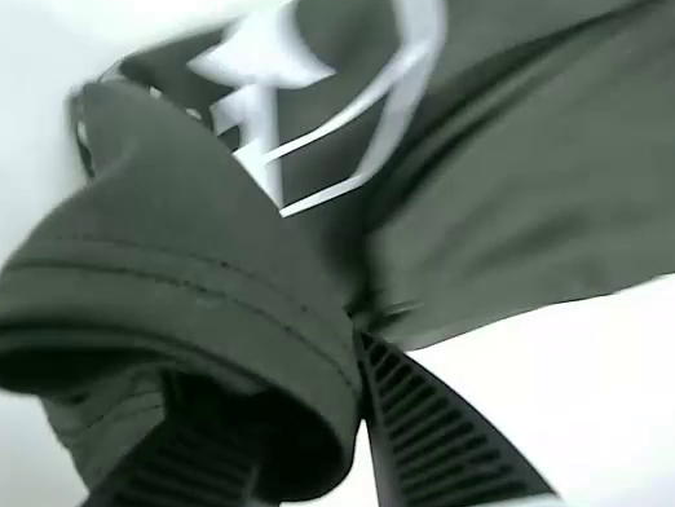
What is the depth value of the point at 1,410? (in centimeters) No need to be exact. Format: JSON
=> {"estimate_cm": 24}
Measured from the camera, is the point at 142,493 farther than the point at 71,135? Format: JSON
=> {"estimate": false}
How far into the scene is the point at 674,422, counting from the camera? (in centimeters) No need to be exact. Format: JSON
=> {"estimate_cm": 23}
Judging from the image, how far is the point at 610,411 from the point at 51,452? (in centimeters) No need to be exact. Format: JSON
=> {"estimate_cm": 23}
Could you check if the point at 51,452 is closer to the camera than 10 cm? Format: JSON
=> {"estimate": false}
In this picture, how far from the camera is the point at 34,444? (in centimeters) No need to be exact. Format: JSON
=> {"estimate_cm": 25}
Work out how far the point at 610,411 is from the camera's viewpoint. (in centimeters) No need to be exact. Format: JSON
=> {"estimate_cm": 23}
